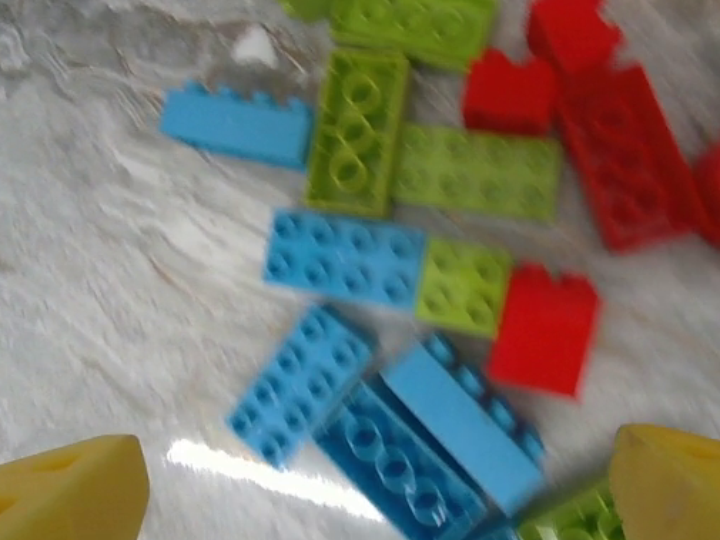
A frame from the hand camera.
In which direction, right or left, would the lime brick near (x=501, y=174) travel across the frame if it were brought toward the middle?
Left
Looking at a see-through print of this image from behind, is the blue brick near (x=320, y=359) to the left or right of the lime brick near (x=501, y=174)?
Right
